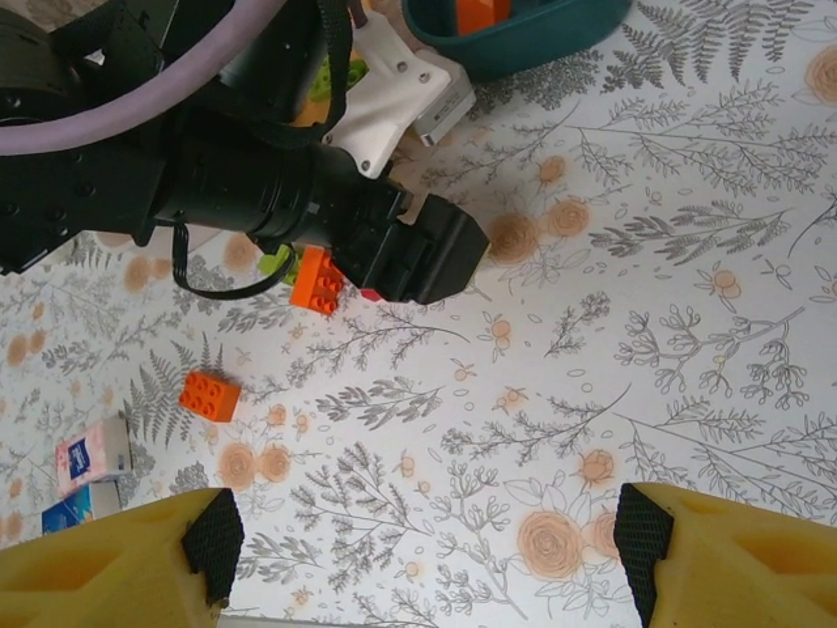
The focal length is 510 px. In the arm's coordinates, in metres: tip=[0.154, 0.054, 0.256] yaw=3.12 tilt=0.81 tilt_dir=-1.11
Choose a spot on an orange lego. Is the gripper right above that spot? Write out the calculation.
Orange lego: pixel (211, 398)
Spot straight below the gripper: (603, 463)
Error right in the picture ≈ -0.308 m
Error up in the picture ≈ 0.055 m
Picture right, in the arm's axes = (cos(yaw), sin(yaw)) = (cos(3.12), sin(3.12)) = (-1.000, 0.022)
Picture up, in the arm's axes = (-sin(yaw), cos(yaw)) = (-0.022, -1.000)
Move = error right × picture right + error up × picture up = -0.308 × (-1.000, 0.022) + 0.055 × (-0.022, -1.000) = (0.307, -0.062) m
Goal = tip + move = (0.154, 0.054) + (0.307, -0.062) = (0.461, -0.008) m
Length of the move = √(0.307² + (-0.062)²) = 0.313 m
Lined up (within 0.02 m)? 0.313 ≥ 0.02, so no
